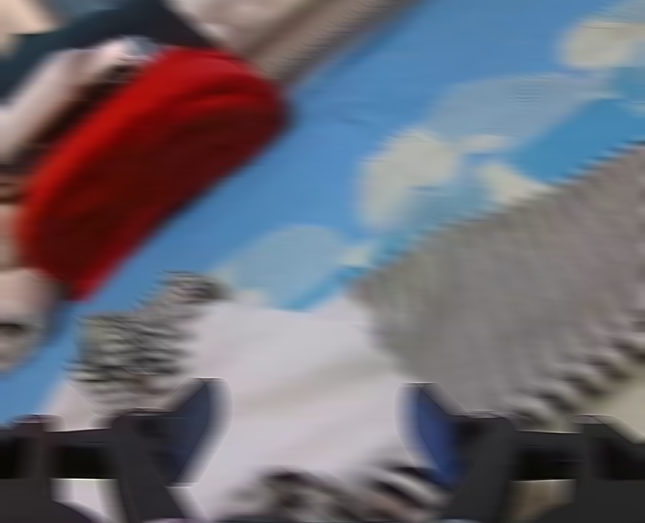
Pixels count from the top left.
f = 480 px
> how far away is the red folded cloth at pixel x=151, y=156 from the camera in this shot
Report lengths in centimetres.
79.0 centimeters
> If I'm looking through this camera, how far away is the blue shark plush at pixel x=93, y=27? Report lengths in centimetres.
84.3 centimeters
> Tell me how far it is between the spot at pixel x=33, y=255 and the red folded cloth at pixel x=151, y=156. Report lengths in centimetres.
31.8 centimeters
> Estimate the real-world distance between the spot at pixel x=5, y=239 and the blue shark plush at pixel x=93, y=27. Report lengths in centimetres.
47.9 centimeters
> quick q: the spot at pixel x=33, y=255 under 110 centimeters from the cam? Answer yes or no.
yes
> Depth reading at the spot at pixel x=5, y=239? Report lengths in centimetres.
85.8 centimeters
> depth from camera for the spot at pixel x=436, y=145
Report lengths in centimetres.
49.0 centimeters
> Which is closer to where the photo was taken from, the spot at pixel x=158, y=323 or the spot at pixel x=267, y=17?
the spot at pixel x=158, y=323
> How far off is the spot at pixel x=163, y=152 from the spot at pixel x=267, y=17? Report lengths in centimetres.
61.4 centimeters
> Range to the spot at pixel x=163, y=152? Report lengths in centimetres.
79.4 centimeters
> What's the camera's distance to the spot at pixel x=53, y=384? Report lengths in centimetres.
69.4 centimeters
